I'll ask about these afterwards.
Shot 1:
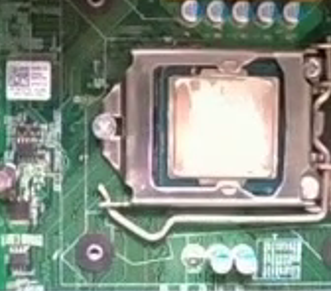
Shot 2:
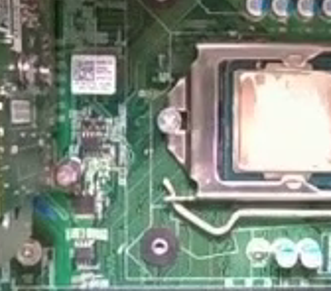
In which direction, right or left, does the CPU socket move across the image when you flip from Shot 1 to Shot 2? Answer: right
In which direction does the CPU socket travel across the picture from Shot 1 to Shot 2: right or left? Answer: right
